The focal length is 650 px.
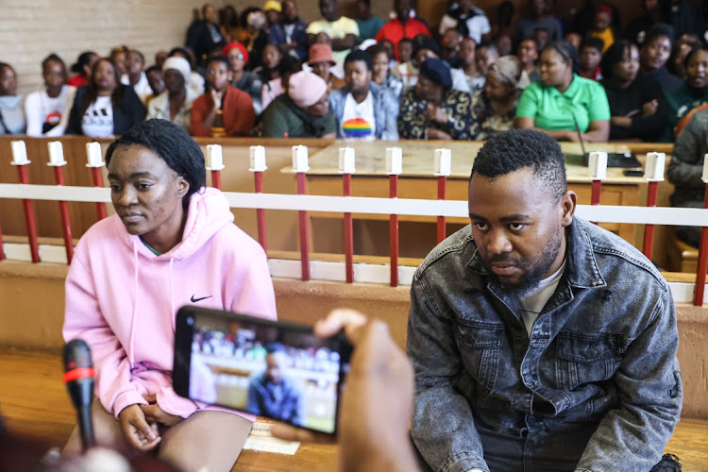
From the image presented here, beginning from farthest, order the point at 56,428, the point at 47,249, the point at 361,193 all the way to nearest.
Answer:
1. the point at 361,193
2. the point at 47,249
3. the point at 56,428

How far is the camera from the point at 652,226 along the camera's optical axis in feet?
7.45

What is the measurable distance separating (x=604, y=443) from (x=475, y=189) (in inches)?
26.4

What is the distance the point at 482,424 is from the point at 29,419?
5.45 ft

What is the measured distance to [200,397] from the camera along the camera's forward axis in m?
1.00

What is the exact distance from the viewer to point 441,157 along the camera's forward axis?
7.70 ft

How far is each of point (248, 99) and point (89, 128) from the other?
1215mm

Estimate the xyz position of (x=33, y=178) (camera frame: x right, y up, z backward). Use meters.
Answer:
(-2.20, 0.39, -4.49)

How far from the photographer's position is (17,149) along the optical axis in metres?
2.71

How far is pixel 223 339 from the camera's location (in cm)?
95

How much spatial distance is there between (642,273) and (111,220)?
146 cm

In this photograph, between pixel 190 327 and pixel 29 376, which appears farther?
pixel 29 376

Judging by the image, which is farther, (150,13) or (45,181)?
(150,13)

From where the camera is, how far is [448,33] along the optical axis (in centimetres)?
616

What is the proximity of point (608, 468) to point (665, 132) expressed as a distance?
3.34 m

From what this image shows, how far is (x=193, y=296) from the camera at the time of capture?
1.83 meters

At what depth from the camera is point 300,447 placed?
2.15m

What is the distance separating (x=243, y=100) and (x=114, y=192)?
3006mm

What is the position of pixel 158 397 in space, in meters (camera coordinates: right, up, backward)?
(-0.53, -0.44, -1.76)

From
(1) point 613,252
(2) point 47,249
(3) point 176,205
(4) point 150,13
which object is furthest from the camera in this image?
(4) point 150,13

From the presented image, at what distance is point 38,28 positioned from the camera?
21.0ft

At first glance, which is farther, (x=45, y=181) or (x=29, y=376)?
(x=45, y=181)

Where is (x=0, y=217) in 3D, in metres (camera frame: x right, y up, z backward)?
(-2.41, 0.13, -4.45)
